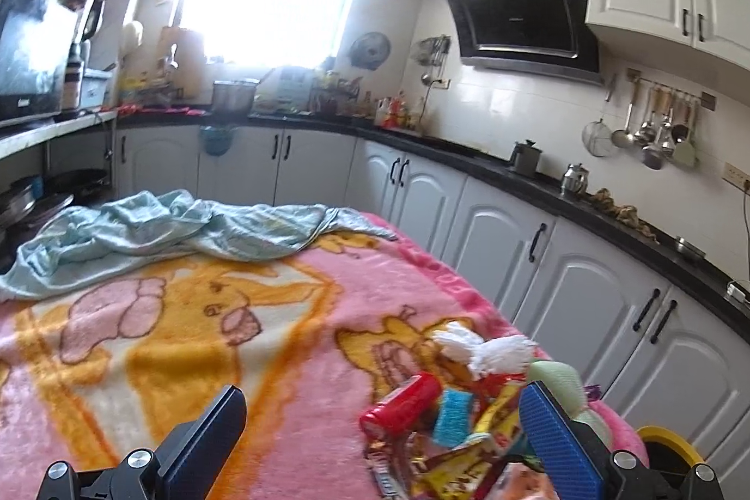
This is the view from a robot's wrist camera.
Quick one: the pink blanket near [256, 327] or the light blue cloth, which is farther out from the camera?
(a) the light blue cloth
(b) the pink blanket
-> a
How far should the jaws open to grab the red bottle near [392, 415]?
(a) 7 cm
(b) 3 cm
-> b
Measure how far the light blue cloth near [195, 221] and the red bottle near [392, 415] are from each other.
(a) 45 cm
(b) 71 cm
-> a
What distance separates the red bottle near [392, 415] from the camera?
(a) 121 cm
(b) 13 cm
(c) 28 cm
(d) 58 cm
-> c
